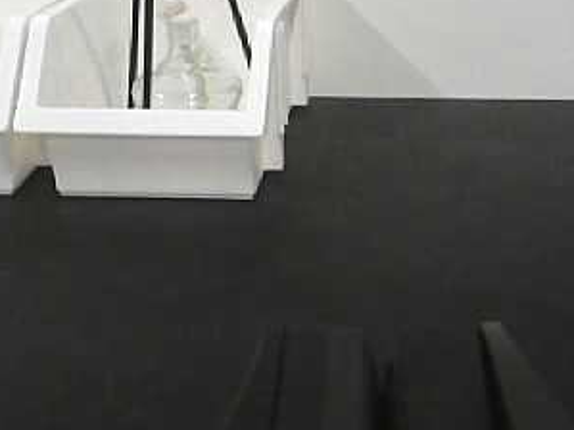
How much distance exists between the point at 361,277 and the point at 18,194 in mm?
253

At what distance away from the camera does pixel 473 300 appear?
0.504 meters

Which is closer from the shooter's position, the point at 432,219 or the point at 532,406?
the point at 532,406

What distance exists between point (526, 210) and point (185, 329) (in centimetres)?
23.6

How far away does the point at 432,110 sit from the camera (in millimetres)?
775

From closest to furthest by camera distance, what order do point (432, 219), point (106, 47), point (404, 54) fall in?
point (432, 219) → point (106, 47) → point (404, 54)

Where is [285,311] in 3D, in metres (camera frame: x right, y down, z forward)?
(-0.001, 0.050, 0.501)

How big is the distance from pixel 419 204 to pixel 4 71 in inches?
10.82

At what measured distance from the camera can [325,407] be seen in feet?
0.312

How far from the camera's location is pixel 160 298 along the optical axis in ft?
1.714

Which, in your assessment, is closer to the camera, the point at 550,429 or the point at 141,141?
the point at 550,429

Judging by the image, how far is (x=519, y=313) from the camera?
48.7 cm

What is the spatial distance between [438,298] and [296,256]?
0.093m

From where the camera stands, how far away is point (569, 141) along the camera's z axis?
2.302ft

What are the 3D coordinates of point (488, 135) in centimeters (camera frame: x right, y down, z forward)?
(15.5, -6.1, 72.0)

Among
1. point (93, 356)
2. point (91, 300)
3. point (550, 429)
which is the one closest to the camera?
point (550, 429)

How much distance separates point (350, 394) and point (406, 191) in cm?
54.1

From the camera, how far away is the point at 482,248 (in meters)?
0.554

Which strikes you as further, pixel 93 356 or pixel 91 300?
pixel 91 300

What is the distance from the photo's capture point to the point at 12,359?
18.81 inches

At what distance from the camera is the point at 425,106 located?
0.785 metres

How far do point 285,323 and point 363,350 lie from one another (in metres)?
0.388

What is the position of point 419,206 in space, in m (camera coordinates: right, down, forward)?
(0.085, -0.005, 0.610)
